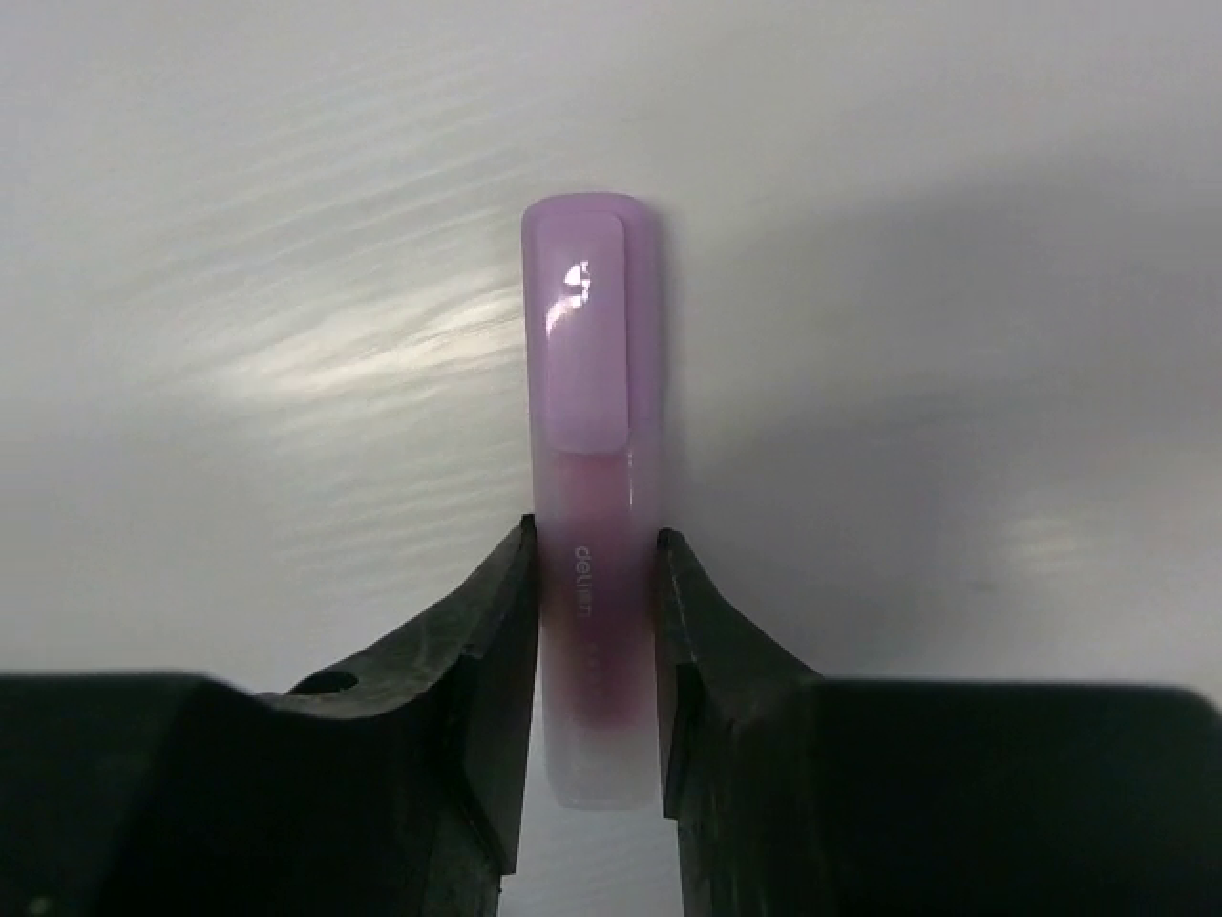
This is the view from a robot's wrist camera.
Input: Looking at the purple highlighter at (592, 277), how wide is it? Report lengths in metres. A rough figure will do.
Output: Around 0.02 m.
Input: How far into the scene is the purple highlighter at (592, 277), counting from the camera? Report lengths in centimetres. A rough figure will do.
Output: Around 13 cm.
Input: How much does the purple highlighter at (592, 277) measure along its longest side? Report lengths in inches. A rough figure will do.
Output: Around 5 in.
